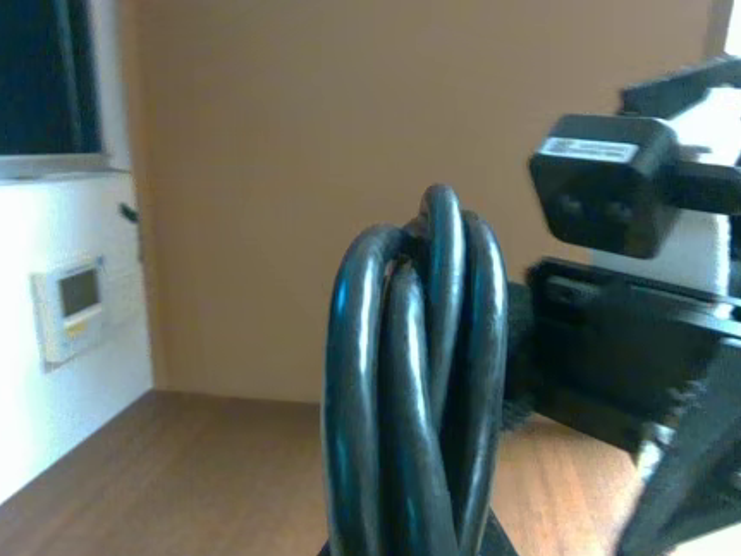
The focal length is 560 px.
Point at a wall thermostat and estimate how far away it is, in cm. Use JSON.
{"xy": [71, 293], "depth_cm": 74.2}
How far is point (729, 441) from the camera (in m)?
0.165
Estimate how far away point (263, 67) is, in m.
0.830
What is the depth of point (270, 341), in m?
0.950
